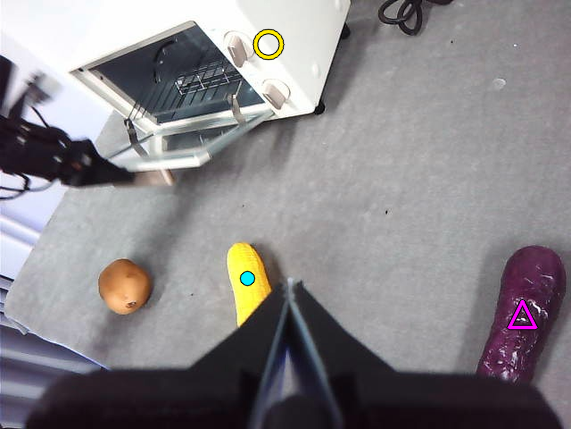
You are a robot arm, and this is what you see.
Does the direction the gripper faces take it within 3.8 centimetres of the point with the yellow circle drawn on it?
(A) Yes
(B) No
B
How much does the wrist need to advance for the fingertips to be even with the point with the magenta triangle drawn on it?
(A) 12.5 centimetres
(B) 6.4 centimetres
A
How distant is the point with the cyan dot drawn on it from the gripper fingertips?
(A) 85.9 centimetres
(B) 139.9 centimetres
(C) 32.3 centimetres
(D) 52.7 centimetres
C
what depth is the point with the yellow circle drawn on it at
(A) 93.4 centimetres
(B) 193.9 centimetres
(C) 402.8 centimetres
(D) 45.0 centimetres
D
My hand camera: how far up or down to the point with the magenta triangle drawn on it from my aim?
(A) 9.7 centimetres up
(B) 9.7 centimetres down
B
